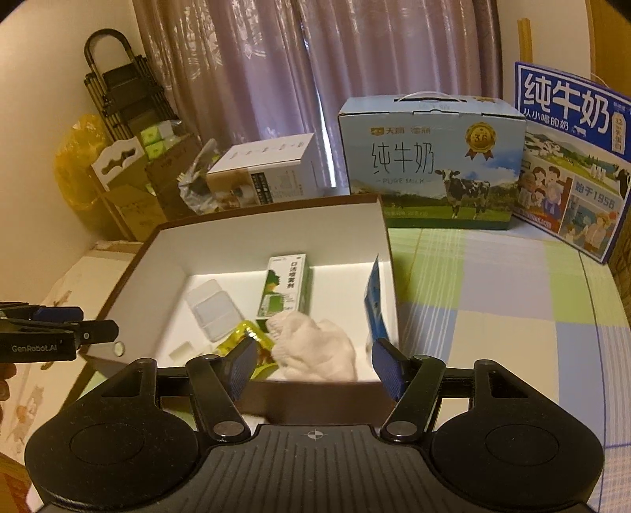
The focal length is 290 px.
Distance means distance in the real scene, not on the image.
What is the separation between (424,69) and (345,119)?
3.251 feet

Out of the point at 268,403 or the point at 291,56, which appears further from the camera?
the point at 291,56

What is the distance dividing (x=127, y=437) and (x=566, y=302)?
1.548 feet

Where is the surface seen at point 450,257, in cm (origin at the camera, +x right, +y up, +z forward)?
(20.4, 2.4, 41.3)

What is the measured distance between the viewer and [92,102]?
1084mm

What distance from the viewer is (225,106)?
4.616 feet

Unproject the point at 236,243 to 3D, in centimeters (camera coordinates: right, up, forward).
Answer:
(-11.8, 4.6, 43.4)

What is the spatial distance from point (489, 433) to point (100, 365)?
0.348 metres

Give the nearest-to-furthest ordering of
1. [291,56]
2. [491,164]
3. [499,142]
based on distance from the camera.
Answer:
[499,142], [491,164], [291,56]

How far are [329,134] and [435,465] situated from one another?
4.882 feet

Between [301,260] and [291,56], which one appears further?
[291,56]

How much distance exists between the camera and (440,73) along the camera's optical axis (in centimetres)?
95.5

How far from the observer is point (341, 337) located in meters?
0.331

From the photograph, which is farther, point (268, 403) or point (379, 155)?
point (379, 155)

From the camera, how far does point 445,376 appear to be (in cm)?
8.3

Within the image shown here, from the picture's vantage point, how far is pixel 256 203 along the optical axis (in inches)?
20.25

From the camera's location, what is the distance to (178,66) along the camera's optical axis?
4.282ft

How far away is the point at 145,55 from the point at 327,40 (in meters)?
1.246

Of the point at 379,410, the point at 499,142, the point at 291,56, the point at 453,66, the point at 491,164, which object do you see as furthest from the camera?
the point at 291,56

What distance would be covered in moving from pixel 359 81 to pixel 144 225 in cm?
115.0

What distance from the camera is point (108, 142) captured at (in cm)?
112.4

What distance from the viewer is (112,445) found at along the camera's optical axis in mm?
43

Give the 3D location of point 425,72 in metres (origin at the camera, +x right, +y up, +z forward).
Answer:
(0.472, 0.862, 0.987)
